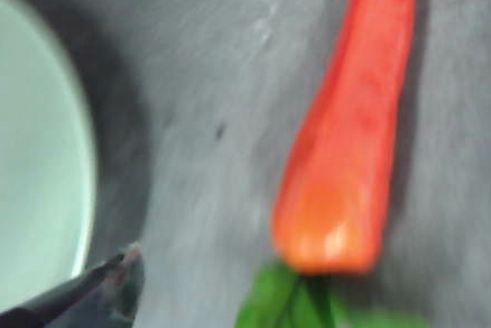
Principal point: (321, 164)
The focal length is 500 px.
Could you estimate how far the whole carrot is from the gripper's fingertips in each direction? Please give signed x, y, z in cm, where the axes are x right, y down, z forward.
=> (0.3, -1.2, 3.7)
